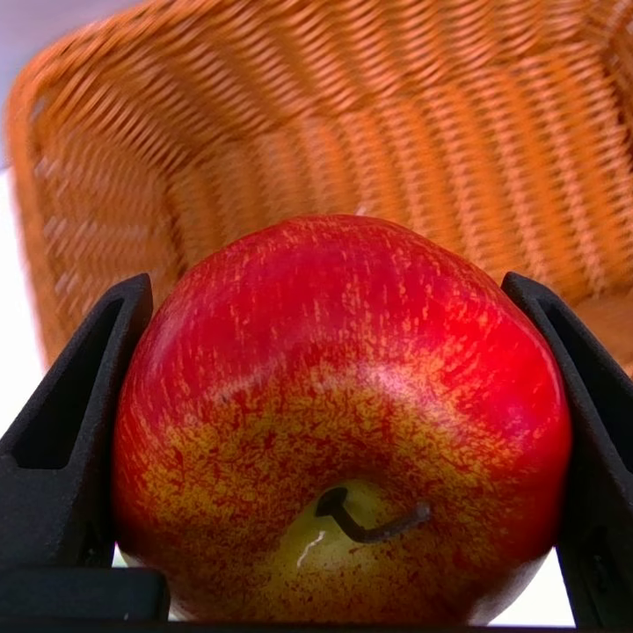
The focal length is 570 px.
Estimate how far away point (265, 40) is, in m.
0.248
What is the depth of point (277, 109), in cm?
28.7
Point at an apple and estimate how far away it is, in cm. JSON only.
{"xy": [341, 432], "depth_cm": 7.3}
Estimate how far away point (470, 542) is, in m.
0.079
